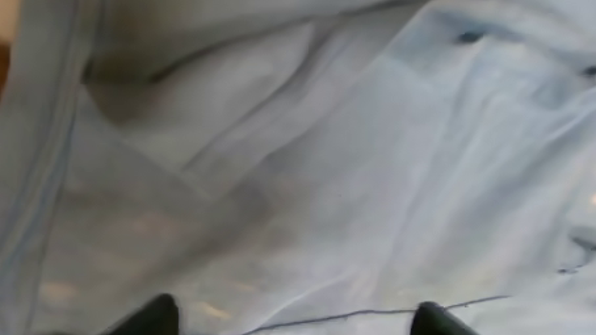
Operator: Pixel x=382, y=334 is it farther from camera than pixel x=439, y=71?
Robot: yep
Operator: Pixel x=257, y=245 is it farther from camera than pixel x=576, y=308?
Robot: nope
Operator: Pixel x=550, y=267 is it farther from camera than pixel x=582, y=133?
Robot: yep
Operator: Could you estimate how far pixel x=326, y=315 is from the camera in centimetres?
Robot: approximately 18.9 centimetres
